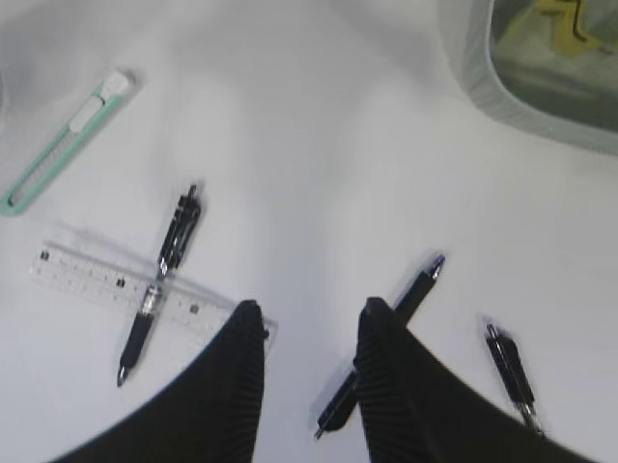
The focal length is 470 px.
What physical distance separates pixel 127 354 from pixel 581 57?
1.111 ft

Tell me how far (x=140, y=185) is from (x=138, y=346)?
0.353ft

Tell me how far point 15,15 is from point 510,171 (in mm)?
342

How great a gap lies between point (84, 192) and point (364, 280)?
197 millimetres

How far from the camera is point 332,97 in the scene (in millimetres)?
307

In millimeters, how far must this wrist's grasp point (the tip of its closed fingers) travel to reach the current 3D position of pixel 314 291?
196

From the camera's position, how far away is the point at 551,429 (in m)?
0.308

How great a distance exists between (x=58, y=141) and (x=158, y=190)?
0.245 feet

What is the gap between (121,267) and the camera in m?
0.316

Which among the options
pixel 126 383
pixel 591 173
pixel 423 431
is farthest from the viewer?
pixel 126 383

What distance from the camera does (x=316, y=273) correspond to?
314mm

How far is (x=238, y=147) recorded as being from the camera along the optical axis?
0.313 meters

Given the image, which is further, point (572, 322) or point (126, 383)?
point (126, 383)

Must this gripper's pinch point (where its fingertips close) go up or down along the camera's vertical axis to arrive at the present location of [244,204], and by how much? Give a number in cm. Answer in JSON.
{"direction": "up", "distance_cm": 3.1}

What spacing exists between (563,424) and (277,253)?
21.5cm

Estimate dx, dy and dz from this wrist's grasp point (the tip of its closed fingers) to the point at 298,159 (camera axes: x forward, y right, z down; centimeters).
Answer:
(19.0, -0.7, -6.0)

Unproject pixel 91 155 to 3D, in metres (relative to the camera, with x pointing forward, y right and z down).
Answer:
(0.321, -0.148, -0.038)

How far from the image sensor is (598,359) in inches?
11.93

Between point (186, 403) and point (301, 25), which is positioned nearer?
point (186, 403)

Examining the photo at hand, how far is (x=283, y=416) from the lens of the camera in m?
0.321

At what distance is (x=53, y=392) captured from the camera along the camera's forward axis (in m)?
0.332

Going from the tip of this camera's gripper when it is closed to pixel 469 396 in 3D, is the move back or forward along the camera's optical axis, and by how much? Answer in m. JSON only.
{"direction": "back", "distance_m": 0.045}

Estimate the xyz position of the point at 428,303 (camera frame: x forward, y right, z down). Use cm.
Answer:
(30.9, 7.7, 5.9)

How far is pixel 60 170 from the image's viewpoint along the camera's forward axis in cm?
32.3

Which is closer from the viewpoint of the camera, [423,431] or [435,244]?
[423,431]

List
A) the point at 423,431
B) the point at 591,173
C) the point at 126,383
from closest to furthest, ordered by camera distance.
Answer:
1. the point at 423,431
2. the point at 591,173
3. the point at 126,383

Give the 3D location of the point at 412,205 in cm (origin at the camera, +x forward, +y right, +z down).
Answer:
(30.7, 6.6, -0.4)
